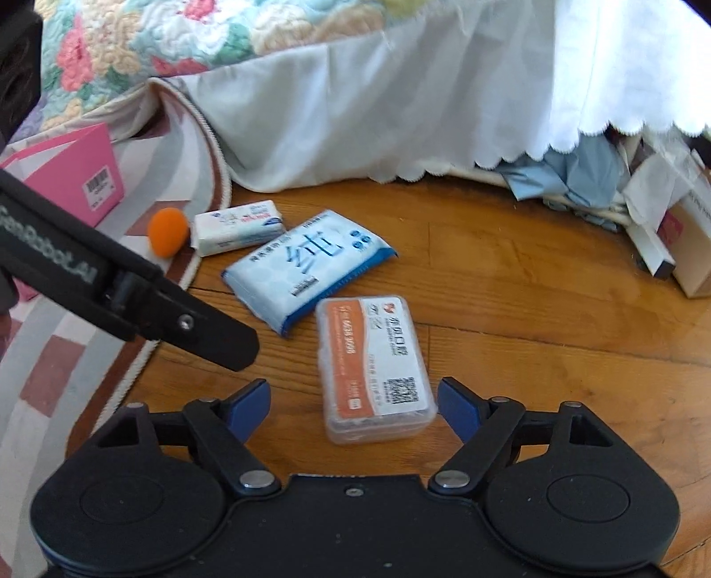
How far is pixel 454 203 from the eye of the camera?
0.364 m

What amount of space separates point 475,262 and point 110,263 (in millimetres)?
293

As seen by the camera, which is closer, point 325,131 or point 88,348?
point 88,348

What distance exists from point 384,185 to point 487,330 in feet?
0.728

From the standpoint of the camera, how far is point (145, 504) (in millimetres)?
43

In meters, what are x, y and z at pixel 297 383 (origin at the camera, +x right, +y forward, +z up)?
(-0.037, 0.208, -0.049)

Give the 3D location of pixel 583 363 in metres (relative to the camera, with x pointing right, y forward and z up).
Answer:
(0.192, 0.227, -0.046)

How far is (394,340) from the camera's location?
193 mm

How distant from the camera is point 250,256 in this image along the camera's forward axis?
260mm

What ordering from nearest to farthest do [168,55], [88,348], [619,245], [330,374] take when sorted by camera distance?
[330,374], [88,348], [168,55], [619,245]

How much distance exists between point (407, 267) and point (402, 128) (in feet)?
0.534

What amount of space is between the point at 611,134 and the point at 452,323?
16.83 inches

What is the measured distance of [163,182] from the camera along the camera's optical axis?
1.176 feet

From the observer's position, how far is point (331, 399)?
170mm

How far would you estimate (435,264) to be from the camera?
29.0cm

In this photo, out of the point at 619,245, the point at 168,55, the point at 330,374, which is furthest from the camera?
the point at 619,245

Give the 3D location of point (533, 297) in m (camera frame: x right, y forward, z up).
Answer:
(0.164, 0.273, 0.010)

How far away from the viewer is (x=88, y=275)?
2.40 inches

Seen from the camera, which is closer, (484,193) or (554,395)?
(554,395)

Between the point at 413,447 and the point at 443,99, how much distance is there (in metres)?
0.330

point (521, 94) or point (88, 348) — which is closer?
point (88, 348)

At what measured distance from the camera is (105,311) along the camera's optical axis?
65mm

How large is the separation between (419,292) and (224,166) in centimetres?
24.3
